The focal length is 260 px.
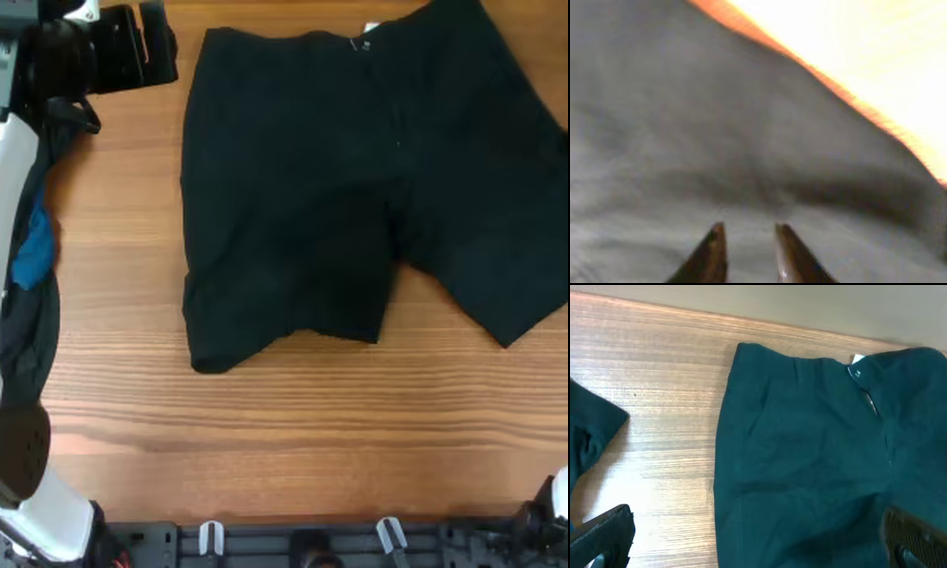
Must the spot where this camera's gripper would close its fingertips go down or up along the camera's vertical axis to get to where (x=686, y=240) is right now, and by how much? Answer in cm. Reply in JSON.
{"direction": "down", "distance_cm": 4.3}

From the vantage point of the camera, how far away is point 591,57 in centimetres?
20.6

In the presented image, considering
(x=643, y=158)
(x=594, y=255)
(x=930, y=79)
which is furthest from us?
(x=594, y=255)

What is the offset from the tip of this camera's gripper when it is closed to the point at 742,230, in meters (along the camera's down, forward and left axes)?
(0.026, 0.079, 0.010)

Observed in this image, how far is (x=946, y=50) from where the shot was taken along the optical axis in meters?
0.114

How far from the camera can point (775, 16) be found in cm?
14.1

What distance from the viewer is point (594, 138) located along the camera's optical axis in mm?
222

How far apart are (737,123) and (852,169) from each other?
74mm

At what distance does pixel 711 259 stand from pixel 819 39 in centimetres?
11.8

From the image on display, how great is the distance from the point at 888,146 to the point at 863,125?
0.016 m

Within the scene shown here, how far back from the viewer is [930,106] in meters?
0.120

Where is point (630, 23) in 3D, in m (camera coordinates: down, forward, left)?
(-0.086, 0.184, 0.093)

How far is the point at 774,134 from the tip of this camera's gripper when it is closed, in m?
0.070

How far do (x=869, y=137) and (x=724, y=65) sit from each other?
0.095m

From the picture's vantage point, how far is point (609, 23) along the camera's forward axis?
0.630 ft

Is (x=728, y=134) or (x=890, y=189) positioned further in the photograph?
(x=728, y=134)

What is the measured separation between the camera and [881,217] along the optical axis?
0.442 feet

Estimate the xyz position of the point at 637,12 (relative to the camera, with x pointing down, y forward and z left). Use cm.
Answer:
(-9.3, 18.0, 8.7)

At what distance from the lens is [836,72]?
0.134m

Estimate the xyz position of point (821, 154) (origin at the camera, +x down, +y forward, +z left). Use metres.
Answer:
(0.007, 0.144, -0.035)

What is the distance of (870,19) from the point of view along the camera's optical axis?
0.404 feet

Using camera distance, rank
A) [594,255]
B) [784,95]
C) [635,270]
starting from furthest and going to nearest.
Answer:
[594,255]
[635,270]
[784,95]

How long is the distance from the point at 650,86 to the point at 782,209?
12.9 cm

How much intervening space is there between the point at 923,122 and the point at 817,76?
2.21 inches

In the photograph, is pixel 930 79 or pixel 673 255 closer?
pixel 930 79

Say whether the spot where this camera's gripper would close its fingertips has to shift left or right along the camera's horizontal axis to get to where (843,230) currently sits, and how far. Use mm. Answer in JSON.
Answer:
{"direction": "right", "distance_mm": 50}
